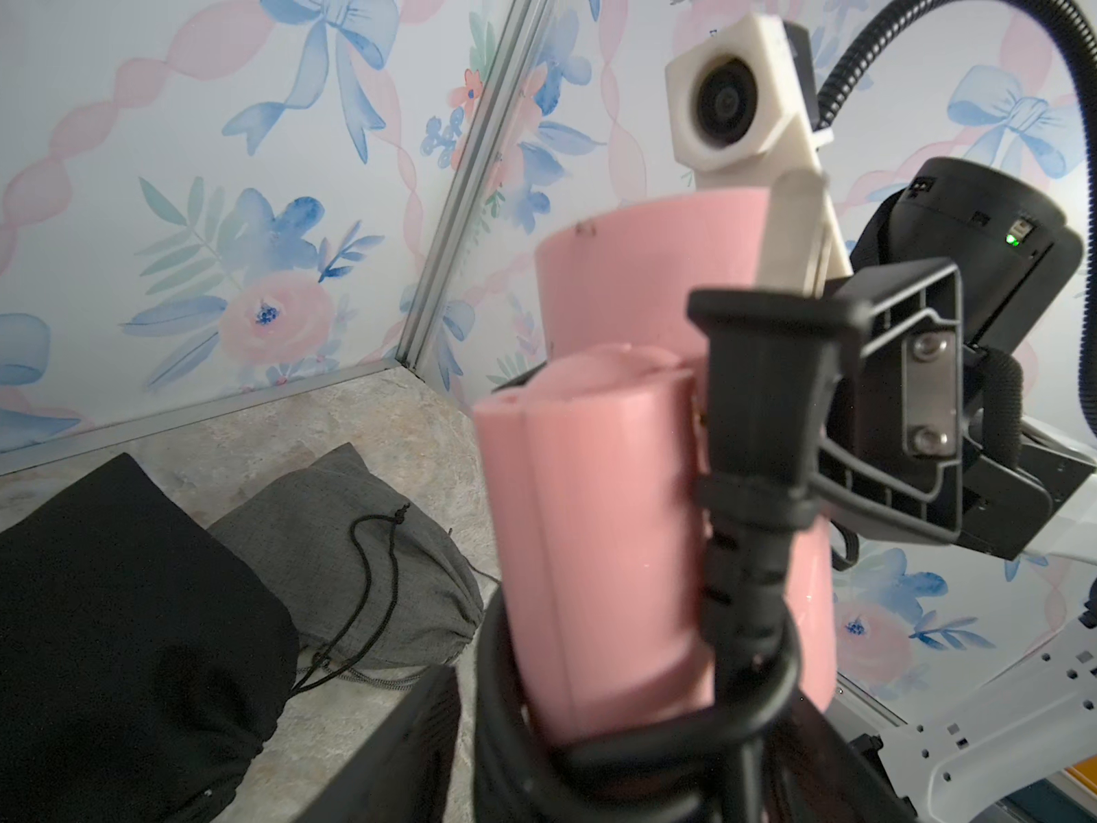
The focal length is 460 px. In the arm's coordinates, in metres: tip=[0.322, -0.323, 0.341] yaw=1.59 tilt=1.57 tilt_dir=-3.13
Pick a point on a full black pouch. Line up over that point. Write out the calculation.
Full black pouch: at (101, 626)
Spot straight below the gripper: below the image
Error right in the image: about -0.187 m
Error up in the image: about 0.111 m
Image right, in the arm's axes = (cos(yaw), sin(yaw)) = (cos(1.59), sin(1.59)) = (-0.019, 1.000)
Image up, in the arm's axes = (-sin(yaw), cos(yaw)) = (-1.000, -0.019)
Move = error right * image right + error up * image up = -0.187 * (-0.019, 1.000) + 0.111 * (-1.000, -0.019) = (-0.107, -0.189) m
New position = tip + move = (0.322, -0.323) + (-0.107, -0.189) = (0.215, -0.512) m
Length of the move = sqrt((-0.107)^2 + (-0.189)^2) = 0.217 m
Lined up to begin with (within 0.02 m)? 0.217 >= 0.02, so no
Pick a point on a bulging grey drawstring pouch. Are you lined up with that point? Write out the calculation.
Bulging grey drawstring pouch: at (318, 540)
Spot straight below the gripper: below the image
Error right in the image: about -0.134 m
Error up in the image: about 0.235 m
Image right, in the arm's axes = (cos(yaw), sin(yaw)) = (cos(1.59), sin(1.59)) = (-0.019, 1.000)
Image up, in the arm's axes = (-sin(yaw), cos(yaw)) = (-1.000, -0.019)
Move = error right * image right + error up * image up = -0.134 * (-0.019, 1.000) + 0.235 * (-1.000, -0.019) = (-0.232, -0.138) m
New position = tip + move = (0.322, -0.323) + (-0.232, -0.138) = (0.090, -0.461) m
Length of the move = sqrt((-0.232)^2 + (-0.138)^2) = 0.270 m
Lined up (within 0.02 m)? 0.270 >= 0.02, so no
